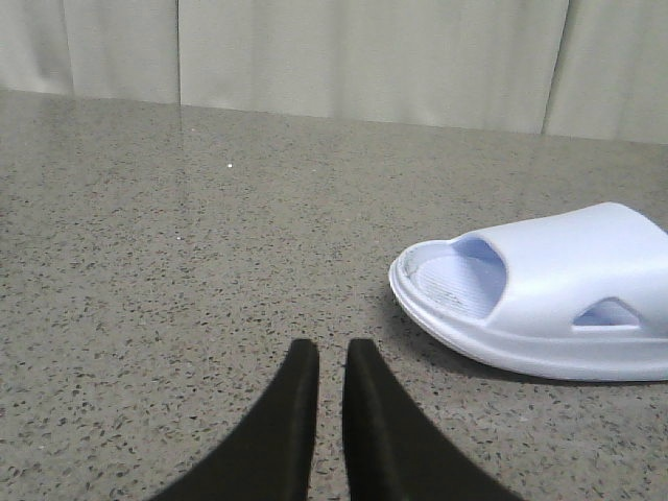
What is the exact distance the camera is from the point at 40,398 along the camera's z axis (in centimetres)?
20.1

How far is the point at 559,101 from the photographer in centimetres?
62.5

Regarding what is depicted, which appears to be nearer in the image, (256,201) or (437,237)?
(437,237)

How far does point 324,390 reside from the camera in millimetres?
216

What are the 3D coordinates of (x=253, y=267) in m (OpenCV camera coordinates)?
(-0.047, 0.022, 0.299)

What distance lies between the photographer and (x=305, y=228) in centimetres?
35.1

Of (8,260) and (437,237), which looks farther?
(437,237)

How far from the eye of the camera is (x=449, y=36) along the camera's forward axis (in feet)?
1.94

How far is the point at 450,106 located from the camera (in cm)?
62.6

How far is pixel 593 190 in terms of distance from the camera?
46.7cm

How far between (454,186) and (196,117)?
0.969ft

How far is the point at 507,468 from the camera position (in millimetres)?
190

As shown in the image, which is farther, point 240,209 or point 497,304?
point 240,209

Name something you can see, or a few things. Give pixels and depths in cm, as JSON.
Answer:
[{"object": "slipper", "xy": [543, 297], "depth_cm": 22.3}]

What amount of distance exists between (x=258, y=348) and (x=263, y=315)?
0.03m

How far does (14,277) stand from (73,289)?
0.04m

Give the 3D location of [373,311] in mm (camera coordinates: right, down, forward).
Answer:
(20, 43, 270)

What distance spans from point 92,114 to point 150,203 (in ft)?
0.78
